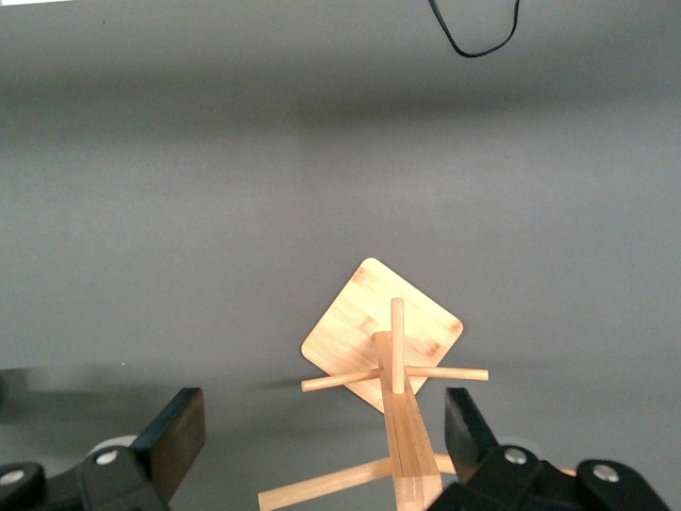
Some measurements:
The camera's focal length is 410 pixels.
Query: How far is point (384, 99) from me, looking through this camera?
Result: 55.1 cm
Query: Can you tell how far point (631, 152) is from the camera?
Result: 54.4 cm
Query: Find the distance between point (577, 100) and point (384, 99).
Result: 25.7 cm
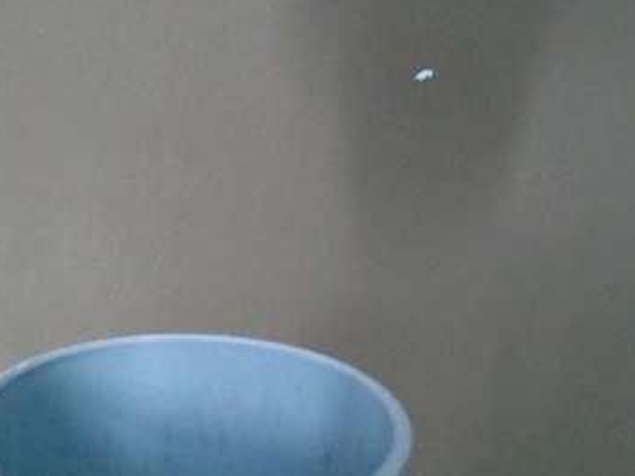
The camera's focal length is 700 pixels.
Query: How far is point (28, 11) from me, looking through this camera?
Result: 28.1 cm
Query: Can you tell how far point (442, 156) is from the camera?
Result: 31.1 cm
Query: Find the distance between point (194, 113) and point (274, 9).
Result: 5.4 cm
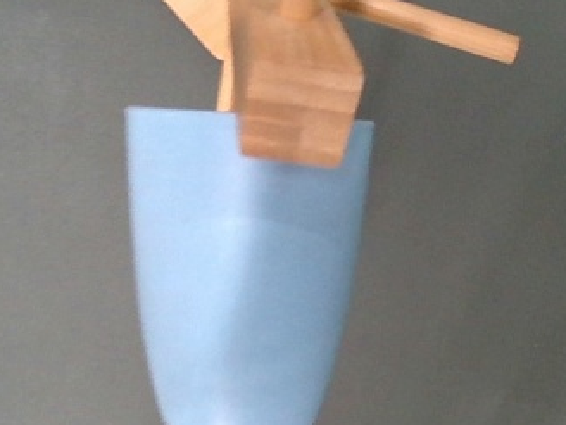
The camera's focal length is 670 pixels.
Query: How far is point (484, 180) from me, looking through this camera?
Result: 56.9 cm
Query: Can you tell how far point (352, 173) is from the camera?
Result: 19.1 cm
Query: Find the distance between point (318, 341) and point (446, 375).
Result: 53.4 cm
